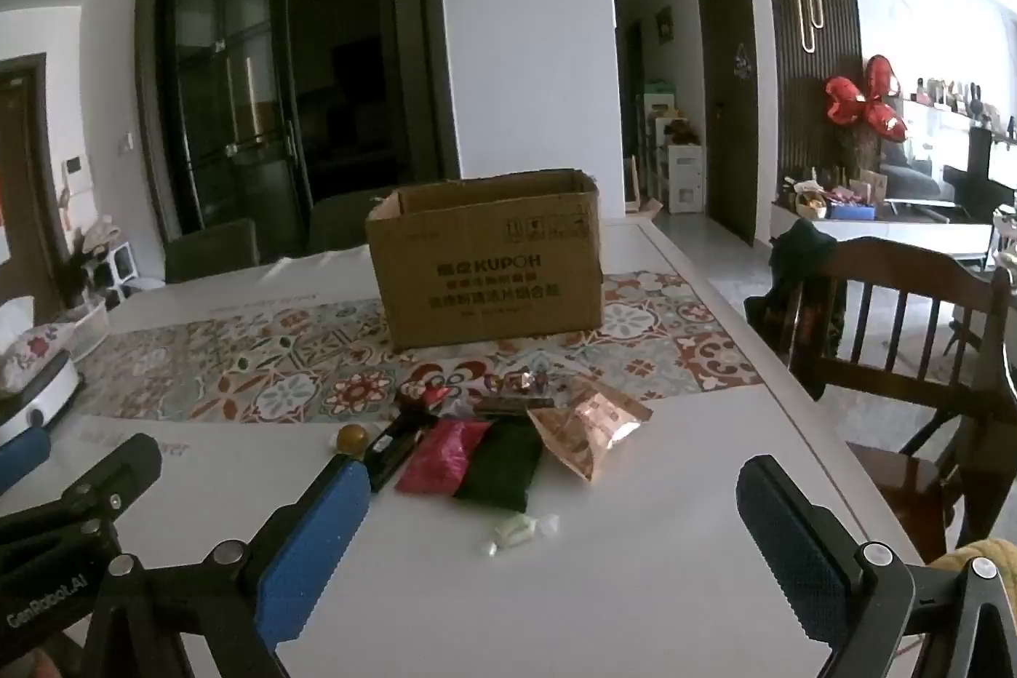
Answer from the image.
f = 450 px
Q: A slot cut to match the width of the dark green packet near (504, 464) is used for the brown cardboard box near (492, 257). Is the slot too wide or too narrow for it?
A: too narrow
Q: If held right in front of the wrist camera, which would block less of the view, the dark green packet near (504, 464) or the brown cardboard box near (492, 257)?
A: the dark green packet
